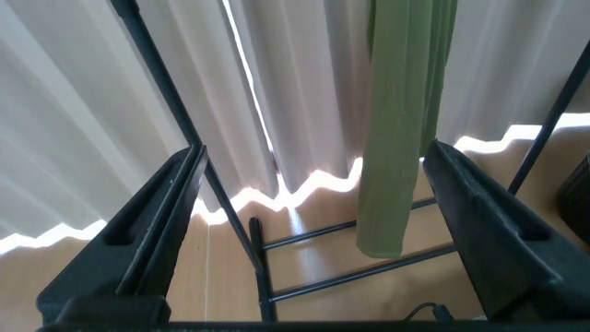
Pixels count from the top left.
Query: what is distance of pixel column 128, row 155 to the camera
Measure in centimeters.
Result: 78.2 cm
Query: I want to know how far pixel column 50, row 32 is from pixel column 32, row 72. Measure in centimeters.
Result: 10.1 cm
Query: Is the distance from the camera to pixel column 572, row 224 smaller than the distance from the camera to pixel column 50, row 32?
Result: no
Query: So how far is pixel column 572, row 224 from pixel column 27, row 302 (centimeters)?
Result: 161.6 cm
Query: is pixel column 178, row 61 more distant from the lens than pixel column 290, row 119
Result: no
Query: Who's closer to the camera, pixel column 32, row 72 or pixel column 27, row 302?
Result: pixel column 32, row 72
